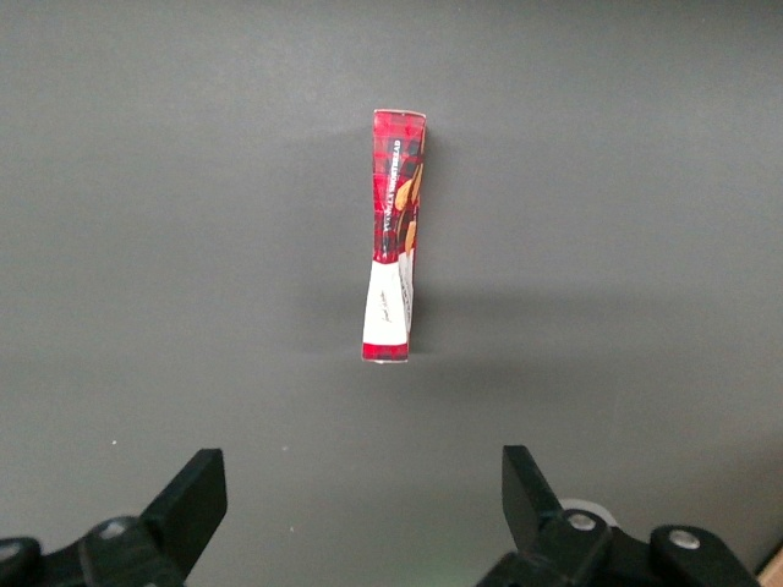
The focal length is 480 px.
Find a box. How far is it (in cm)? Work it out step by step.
Location: (392, 235)
Opposite edges: (384, 363), (400, 110)
Span in pixels = √((400 − 384)² + (363 − 110)²) = 254 px
Actual span ≈ 21.2 cm
Depth = focal length × actual span / span in pixels = 480 × 21.2 / 254 = 40.1 cm
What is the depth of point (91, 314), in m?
0.522
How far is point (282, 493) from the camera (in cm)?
57.4
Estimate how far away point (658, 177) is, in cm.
47.7
